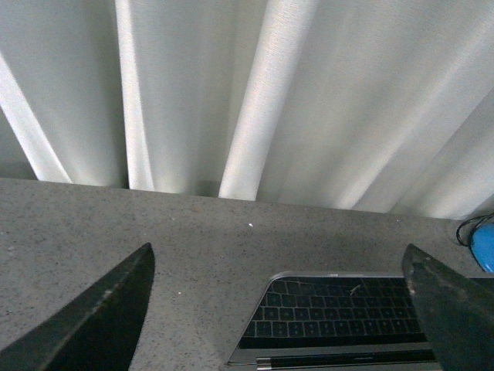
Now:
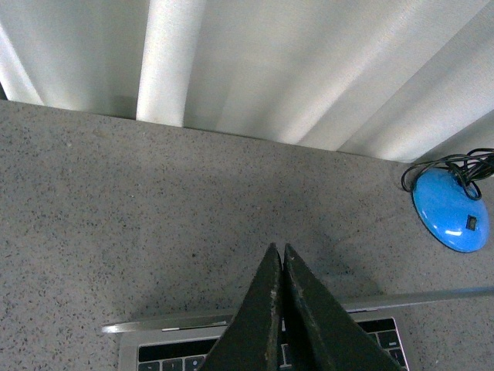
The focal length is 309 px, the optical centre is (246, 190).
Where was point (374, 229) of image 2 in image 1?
hidden
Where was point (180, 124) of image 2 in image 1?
[253, 199]
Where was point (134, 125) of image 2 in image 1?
[219, 201]
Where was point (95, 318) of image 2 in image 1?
[202, 357]
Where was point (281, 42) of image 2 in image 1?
[331, 130]
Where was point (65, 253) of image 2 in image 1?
[176, 303]
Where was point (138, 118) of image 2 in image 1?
[220, 196]
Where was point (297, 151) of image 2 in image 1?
[353, 214]
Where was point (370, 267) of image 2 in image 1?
hidden
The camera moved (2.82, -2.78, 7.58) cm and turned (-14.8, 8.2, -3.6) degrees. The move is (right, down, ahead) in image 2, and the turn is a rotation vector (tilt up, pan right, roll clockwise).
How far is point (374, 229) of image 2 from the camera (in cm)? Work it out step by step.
In image 1: hidden, so can't triangulate
Estimated depth ~ 41.7 cm
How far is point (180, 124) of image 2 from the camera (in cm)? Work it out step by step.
In image 1: (253, 199)
Lens distortion: small
With the camera's turn undone = (253, 199) rotated by (14.8, -8.2, 3.6) degrees = (210, 117)
Shift in x = 210 - 180 = 30 px
Pixels from centre = 210 - 246 = -36 px
Depth = (focal length * move right - pixels from centre * move ahead) / shift = (309 * 2.82 - (-36) * 7.58) / 30 = (871.38 - (-272.88)) / 30 = 1144.26 / 30 = 38.1 cm
